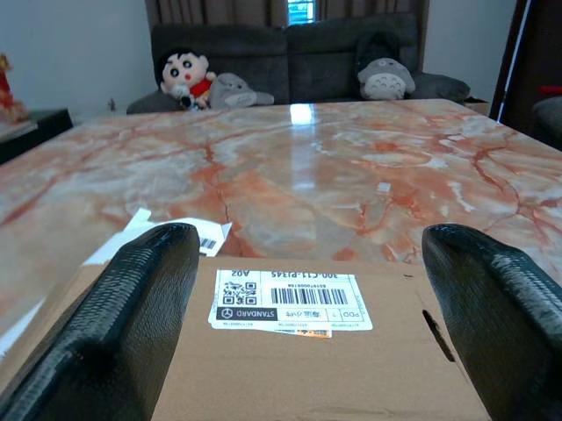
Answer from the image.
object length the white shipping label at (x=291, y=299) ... 9.6 centimetres
